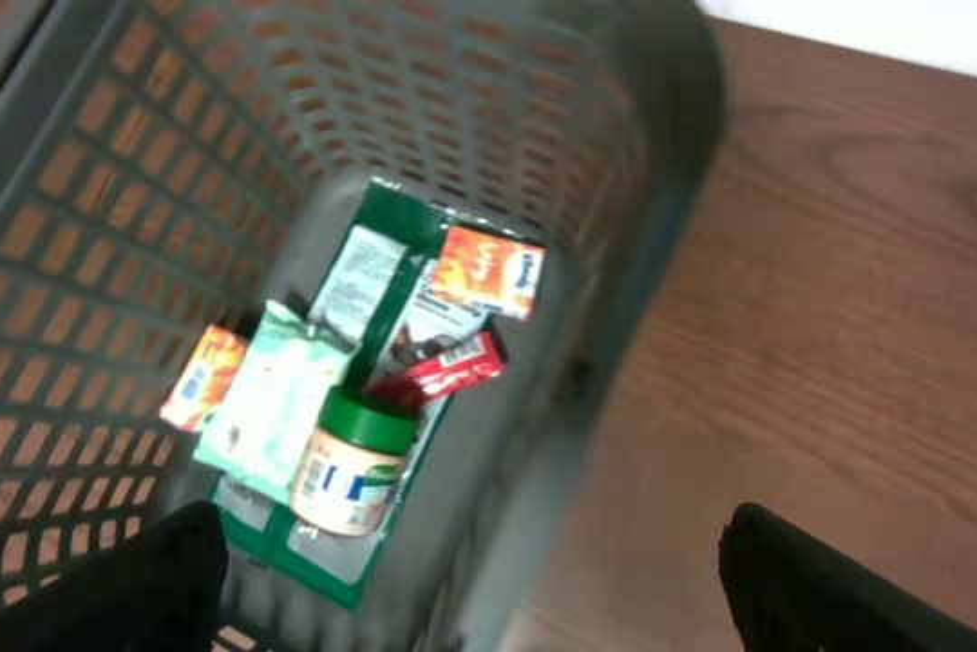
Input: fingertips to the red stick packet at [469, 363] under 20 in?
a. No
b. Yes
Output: b.
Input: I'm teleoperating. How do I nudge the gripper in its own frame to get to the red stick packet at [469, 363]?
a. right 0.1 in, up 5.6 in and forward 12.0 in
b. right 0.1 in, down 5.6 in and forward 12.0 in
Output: b.
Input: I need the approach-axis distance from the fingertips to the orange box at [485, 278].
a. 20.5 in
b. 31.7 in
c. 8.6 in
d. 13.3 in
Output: d.
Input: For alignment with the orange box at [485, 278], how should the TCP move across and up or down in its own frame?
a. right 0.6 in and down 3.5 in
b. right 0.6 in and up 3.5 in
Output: a.
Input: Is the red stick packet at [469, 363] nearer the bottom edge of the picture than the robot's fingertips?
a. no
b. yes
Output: a.
